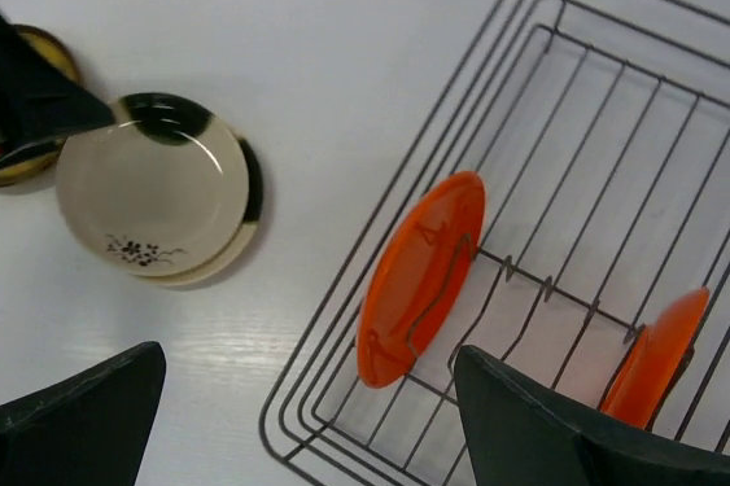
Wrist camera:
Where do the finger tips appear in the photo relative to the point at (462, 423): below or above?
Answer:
above
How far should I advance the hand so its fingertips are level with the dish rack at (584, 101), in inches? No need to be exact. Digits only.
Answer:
12
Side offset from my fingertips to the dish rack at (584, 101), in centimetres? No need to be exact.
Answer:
right: 21
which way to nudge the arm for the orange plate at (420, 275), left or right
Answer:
right
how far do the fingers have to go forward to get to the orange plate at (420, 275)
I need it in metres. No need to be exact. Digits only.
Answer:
0.12
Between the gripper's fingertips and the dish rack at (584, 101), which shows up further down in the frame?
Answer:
the gripper's fingertips
